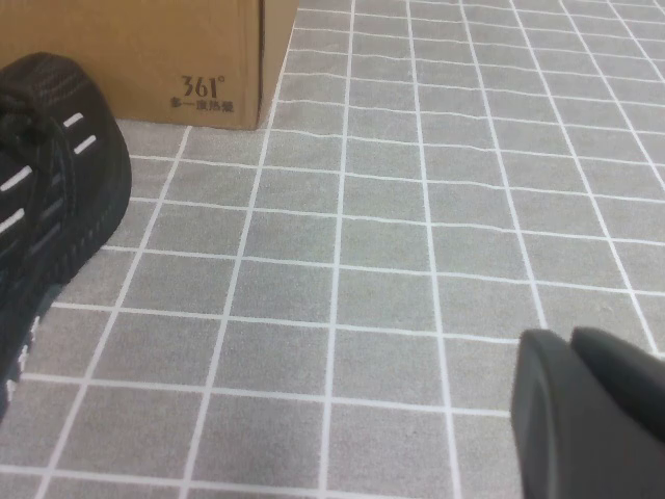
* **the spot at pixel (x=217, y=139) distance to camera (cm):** 38.2
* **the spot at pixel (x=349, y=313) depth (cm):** 28.8
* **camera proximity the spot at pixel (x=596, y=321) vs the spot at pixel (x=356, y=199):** spot at pixel (x=596, y=321)
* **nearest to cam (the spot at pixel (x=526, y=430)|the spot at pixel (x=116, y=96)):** spot at pixel (x=526, y=430)
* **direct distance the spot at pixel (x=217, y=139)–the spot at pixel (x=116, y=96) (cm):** 6.4
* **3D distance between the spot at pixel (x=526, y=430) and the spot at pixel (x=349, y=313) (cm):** 17.8
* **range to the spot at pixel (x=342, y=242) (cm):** 32.3
